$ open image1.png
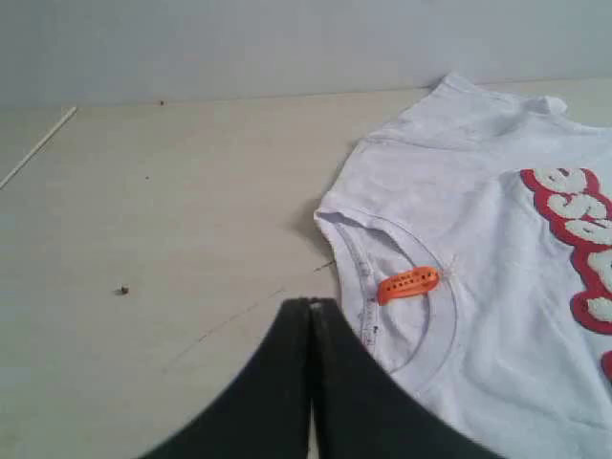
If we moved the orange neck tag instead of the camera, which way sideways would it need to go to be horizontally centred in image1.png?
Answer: left
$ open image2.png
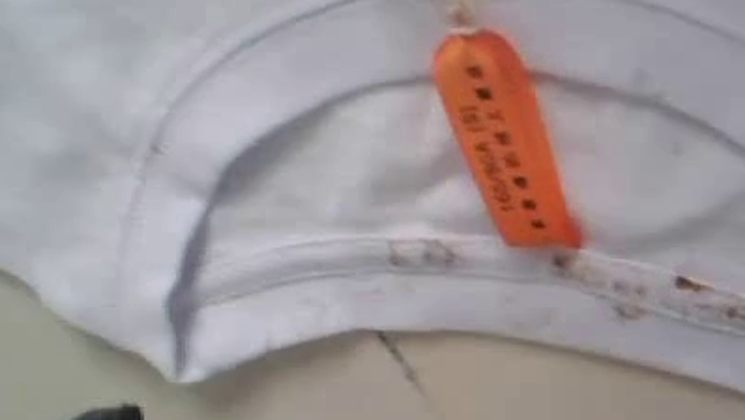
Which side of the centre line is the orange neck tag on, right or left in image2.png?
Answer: right
